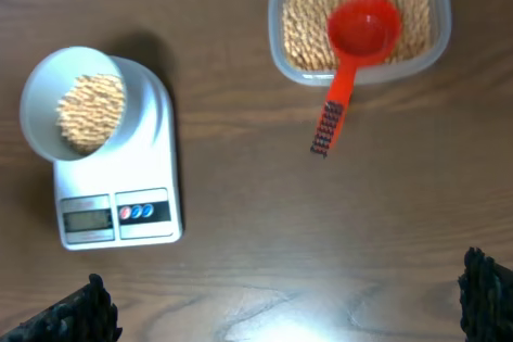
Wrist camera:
Q1. What is the two-direction offset between the gripper axis and the red scoop in centimetres?
A1. 8.4 cm right / 6.4 cm up.

Q2. lateral offset of the display at pixel <90, 220> from the gripper fingers in centimetres?
A2. 21.8 cm left.

Q3. if the hand moves 20 cm straight ahead, does it still fall short of the display at pixel <90, 220>
(yes/no)
A3. Yes.

Q4. Would the red scoop remain out ahead of the end effector after it moves 54 cm forward? (yes/no)
A4. No.

